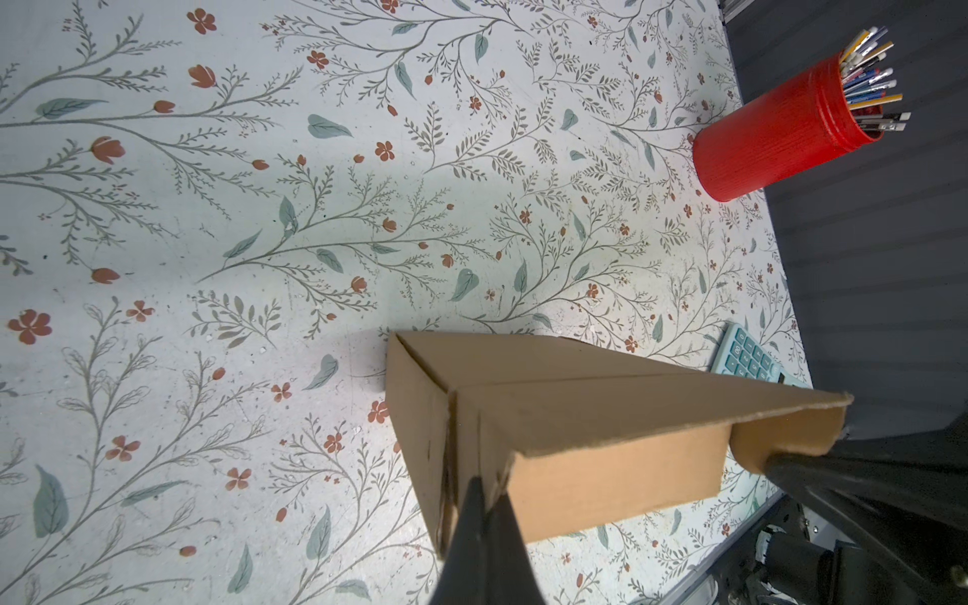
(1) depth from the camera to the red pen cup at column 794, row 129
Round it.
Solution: 38 cm
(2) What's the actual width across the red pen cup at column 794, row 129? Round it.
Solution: 10 cm
